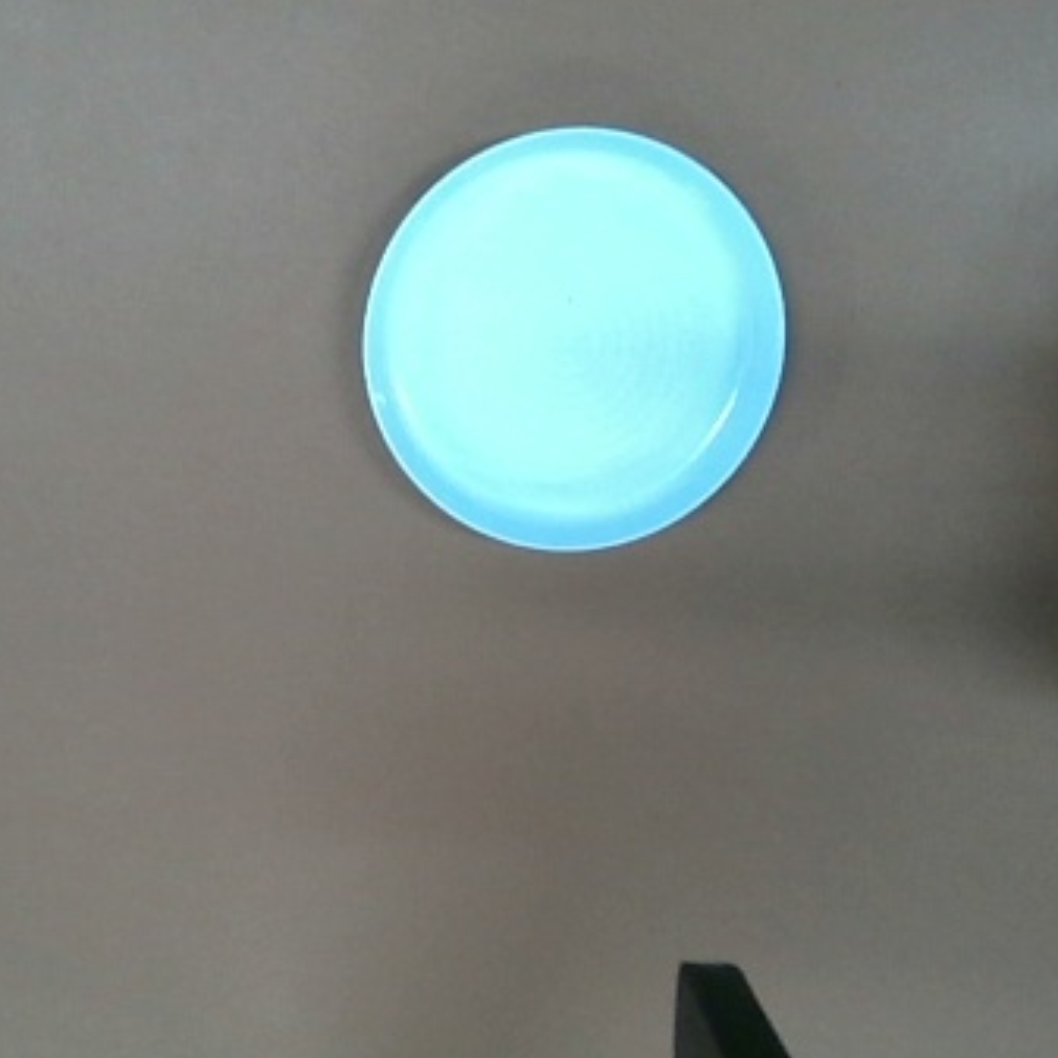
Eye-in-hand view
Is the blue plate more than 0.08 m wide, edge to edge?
yes
